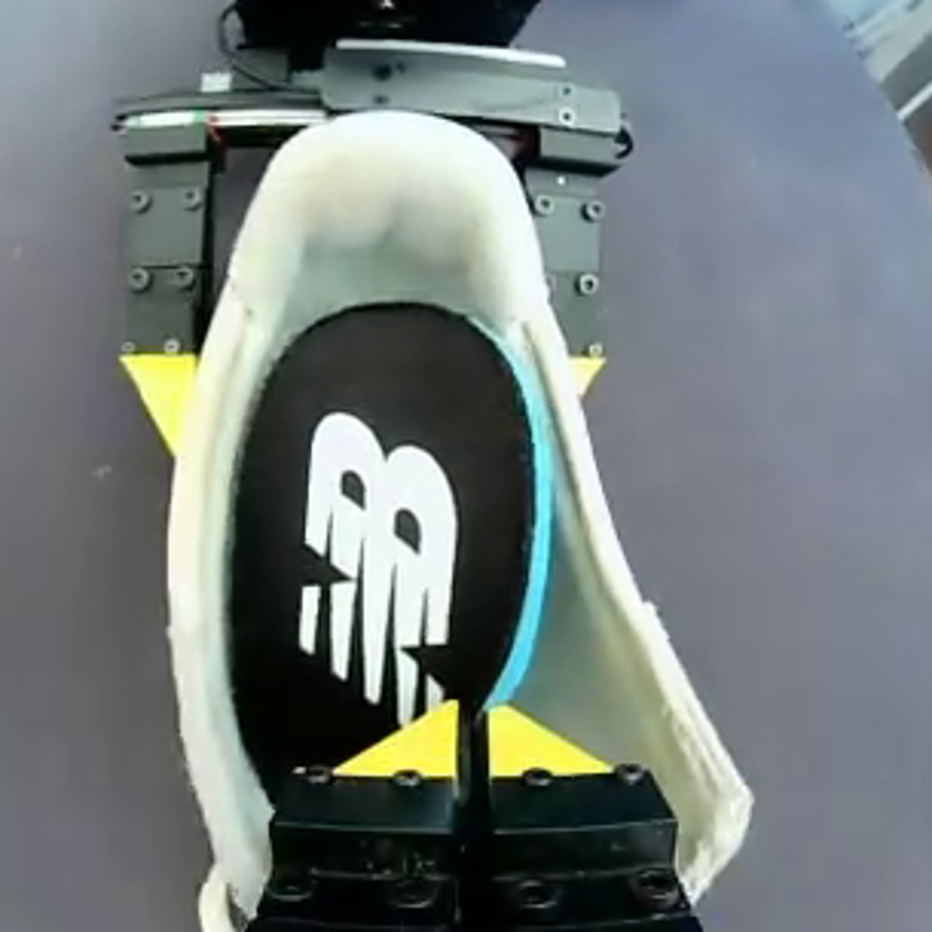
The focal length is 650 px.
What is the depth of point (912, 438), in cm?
26.0
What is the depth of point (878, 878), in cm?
19.7
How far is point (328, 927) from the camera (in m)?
0.061
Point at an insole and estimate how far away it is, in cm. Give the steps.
Pixel: (392, 496)
Edge pixels: (234, 543), (548, 564)
Size in pixels = sqrt((548 - 234)**2 + (564 - 543)**2) = 315 px
Actual size ~ 5.4 cm
Depth = focal length * actual size / size in pixels = 650 * 5.4 / 315 = 11.1 cm
